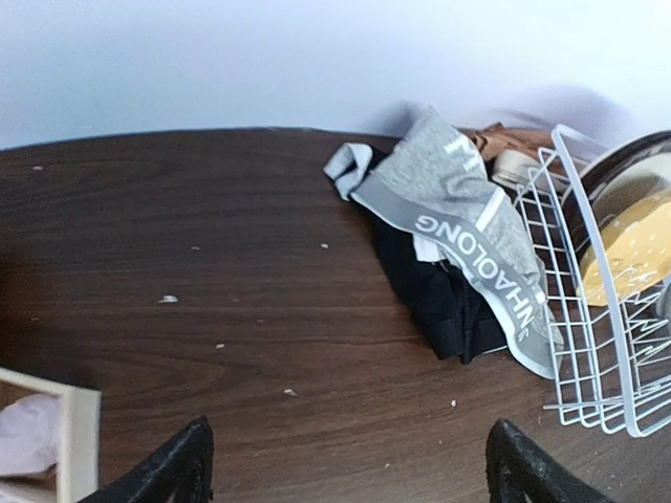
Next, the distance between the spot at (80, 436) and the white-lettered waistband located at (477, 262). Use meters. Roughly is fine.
It comes to 0.34 m.
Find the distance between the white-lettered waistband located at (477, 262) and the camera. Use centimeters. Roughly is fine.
The camera is 30 cm from the white-lettered waistband located at (477, 262).
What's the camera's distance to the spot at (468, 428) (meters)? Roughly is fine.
Depth: 0.28 m.
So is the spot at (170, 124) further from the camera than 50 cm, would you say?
no
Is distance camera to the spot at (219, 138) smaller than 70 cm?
yes
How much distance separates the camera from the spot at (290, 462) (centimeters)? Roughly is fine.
Around 23 cm.
